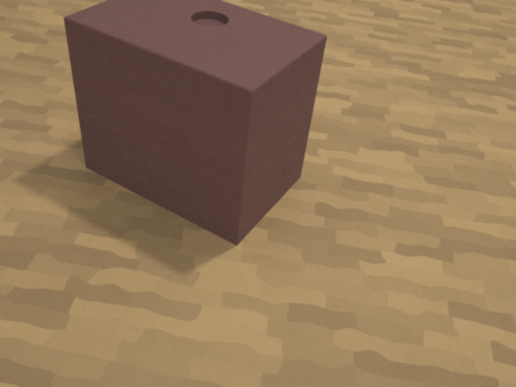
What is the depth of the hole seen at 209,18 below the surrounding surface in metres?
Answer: 0.004
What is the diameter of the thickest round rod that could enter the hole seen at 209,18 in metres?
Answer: 0.016
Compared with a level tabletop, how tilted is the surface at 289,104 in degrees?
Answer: 90
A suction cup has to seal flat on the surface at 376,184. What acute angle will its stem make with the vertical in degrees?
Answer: 0
